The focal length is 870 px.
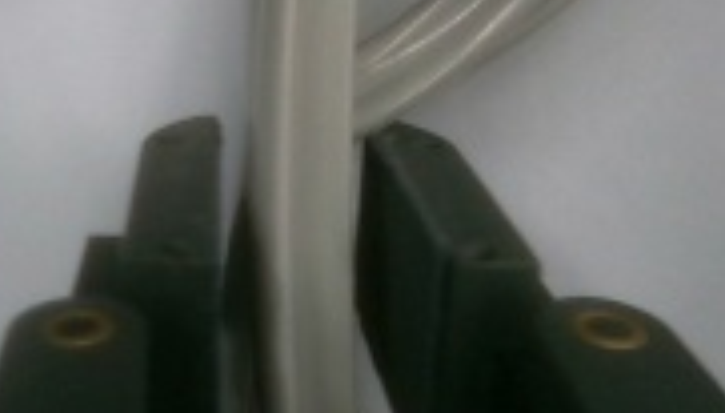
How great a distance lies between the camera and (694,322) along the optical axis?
0.416 ft

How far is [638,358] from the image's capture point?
2.75 inches

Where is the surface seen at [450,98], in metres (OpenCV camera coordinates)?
(0.012, -0.016, 0.128)

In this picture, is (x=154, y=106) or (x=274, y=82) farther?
(x=154, y=106)

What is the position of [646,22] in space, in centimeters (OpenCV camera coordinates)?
(4.1, -2.7, 13.5)

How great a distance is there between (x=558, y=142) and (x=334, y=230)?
55 mm

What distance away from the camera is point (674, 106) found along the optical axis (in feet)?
0.44

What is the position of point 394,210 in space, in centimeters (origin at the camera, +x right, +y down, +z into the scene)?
(0.3, 0.0, 8.6)

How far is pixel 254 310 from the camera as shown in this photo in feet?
0.28

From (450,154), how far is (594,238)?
0.141ft

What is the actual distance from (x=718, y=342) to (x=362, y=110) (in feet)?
0.21

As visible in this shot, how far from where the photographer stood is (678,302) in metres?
0.13

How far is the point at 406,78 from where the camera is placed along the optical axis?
95mm

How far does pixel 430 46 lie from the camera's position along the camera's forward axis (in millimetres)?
95

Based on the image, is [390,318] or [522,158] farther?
[522,158]

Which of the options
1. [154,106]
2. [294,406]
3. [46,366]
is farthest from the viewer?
[154,106]

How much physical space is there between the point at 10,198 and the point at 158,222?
5.0 centimetres

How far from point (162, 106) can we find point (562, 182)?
5.7 centimetres

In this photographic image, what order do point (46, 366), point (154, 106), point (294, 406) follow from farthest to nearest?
point (154, 106)
point (294, 406)
point (46, 366)

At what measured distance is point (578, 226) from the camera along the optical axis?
0.13 metres

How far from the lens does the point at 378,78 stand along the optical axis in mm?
94

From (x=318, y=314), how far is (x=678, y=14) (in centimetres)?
8.3

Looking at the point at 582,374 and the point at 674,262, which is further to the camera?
the point at 674,262
